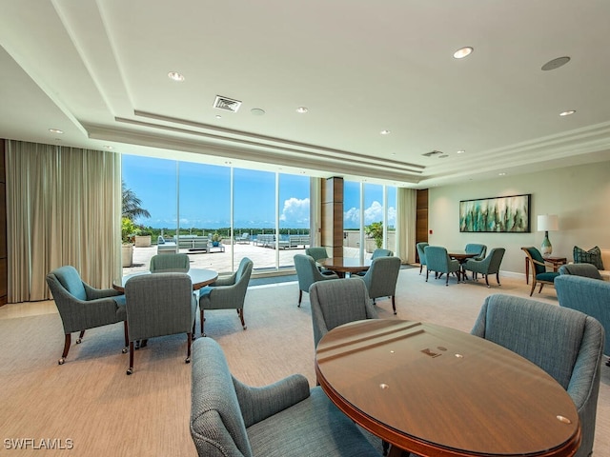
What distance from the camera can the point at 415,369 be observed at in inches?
46.8

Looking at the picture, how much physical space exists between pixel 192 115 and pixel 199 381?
4.09 meters

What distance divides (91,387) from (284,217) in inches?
233

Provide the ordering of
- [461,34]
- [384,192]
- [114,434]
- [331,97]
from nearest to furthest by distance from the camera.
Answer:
1. [114,434]
2. [461,34]
3. [331,97]
4. [384,192]

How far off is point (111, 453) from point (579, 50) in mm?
4772

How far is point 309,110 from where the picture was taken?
12.7ft

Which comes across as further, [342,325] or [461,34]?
[461,34]

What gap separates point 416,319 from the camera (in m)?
3.85

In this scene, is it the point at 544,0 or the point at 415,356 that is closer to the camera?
the point at 415,356

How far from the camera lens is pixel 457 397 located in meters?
0.99

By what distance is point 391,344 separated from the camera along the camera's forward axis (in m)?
1.46

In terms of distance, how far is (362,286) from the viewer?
2143 mm

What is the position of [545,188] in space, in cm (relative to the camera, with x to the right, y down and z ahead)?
(576, -95, 653)

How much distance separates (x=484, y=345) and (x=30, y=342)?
14.3 feet

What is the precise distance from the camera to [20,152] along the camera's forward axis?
4539mm

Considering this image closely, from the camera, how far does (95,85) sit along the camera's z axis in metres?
2.97

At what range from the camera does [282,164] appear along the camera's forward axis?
5.90m

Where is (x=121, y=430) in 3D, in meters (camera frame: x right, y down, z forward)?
(-1.20, 1.32, 1.78)

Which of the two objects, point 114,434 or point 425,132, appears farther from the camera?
point 425,132

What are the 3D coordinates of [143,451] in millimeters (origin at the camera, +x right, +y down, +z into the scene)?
(-961, 1329, 1622)

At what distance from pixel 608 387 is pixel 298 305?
11.3ft

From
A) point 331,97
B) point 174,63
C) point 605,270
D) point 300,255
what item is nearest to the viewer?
point 174,63

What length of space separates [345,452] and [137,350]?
2676mm
